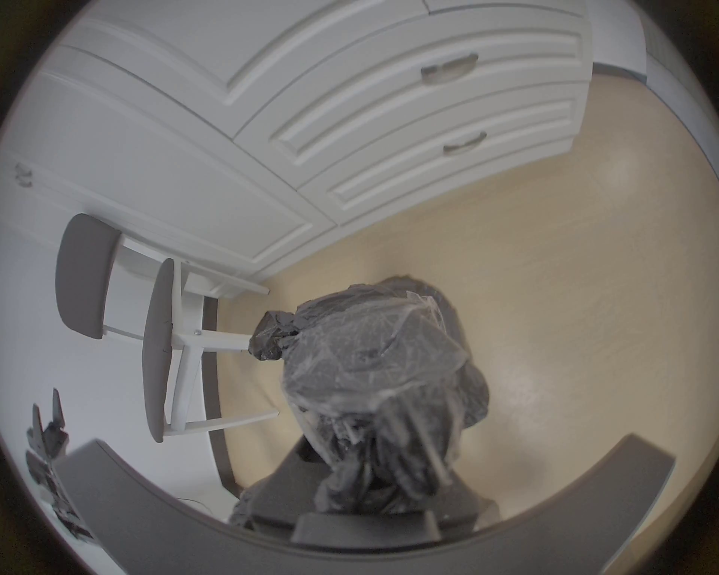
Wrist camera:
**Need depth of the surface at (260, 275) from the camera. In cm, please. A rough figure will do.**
79 centimetres.

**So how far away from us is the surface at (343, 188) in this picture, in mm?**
445 millimetres.

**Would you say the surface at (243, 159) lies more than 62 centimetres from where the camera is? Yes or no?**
No.

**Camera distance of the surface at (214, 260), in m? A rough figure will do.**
0.60 metres.

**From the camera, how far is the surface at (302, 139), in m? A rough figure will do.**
0.31 metres.

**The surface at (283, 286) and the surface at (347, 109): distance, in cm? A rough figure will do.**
65 centimetres.

